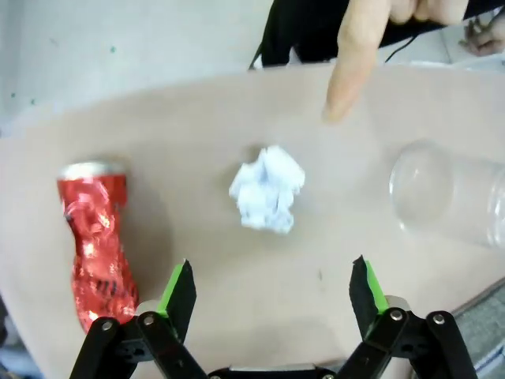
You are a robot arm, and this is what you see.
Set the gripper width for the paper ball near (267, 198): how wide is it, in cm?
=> 4.5
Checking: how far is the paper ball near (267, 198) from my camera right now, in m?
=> 0.188
